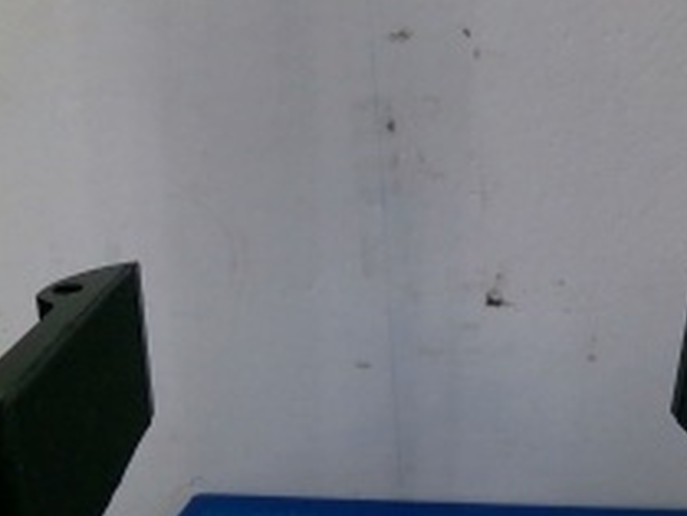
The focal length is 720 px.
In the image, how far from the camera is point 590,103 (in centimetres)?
25.0

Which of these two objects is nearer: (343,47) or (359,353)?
(343,47)

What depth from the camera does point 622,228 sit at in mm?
256

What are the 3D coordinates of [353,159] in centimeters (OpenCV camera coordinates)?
(0.4, -3.7, 26.9)

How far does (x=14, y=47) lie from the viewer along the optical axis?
28.4cm

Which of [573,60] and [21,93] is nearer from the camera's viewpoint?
[573,60]

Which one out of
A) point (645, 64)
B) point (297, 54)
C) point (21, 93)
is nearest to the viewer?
point (645, 64)

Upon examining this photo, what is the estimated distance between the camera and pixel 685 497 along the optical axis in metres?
0.272

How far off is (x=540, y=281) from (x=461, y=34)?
93 millimetres

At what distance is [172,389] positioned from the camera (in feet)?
0.992

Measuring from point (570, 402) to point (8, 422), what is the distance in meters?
0.241

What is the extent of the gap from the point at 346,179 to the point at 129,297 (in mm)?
177

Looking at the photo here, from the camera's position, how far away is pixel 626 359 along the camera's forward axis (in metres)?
0.266

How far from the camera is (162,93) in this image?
0.277m

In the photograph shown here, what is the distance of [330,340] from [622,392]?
114mm

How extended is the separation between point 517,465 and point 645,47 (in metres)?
0.162

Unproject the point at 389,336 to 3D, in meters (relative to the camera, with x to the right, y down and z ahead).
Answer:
(0.018, 0.031, 0.280)

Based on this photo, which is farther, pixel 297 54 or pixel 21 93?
pixel 21 93

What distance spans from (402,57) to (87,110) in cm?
12.5

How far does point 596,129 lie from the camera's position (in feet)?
0.824

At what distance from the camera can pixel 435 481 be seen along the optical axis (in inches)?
11.38

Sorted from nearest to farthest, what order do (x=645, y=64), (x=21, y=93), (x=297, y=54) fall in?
(x=645, y=64), (x=297, y=54), (x=21, y=93)

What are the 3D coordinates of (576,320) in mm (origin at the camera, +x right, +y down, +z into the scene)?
(88, 24, 266)
